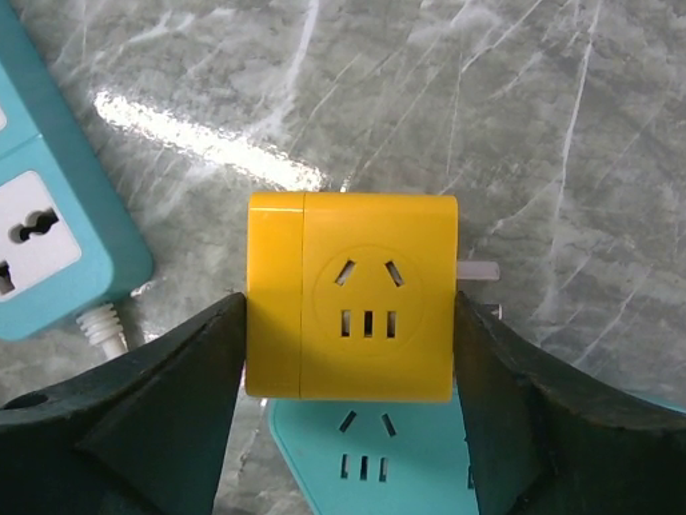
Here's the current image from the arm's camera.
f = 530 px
<question>Estimate the distance between the camera and the yellow cube plug adapter at (350, 298).
A) 8 cm B) 15 cm C) 2 cm D) 4 cm</question>
<answer>B) 15 cm</answer>
<question>What's the 3D distance the yellow cube plug adapter at (350, 298) to point (326, 423)?
A) 4 cm B) 5 cm</question>
<answer>B) 5 cm</answer>
<question>By how much does the camera's distance to point (184, 108) exceed its distance to point (502, 380)?
A) 11 cm B) 6 cm</question>
<answer>A) 11 cm</answer>
<question>Which lies at a shorter distance from the camera: point (326, 423) or point (199, 370)?
A) point (326, 423) B) point (199, 370)</question>
<answer>B) point (199, 370)</answer>
<question>For this image, is the teal power strip at (383, 460) less than 11 cm away from the camera?
A) Yes B) No</question>
<answer>B) No</answer>
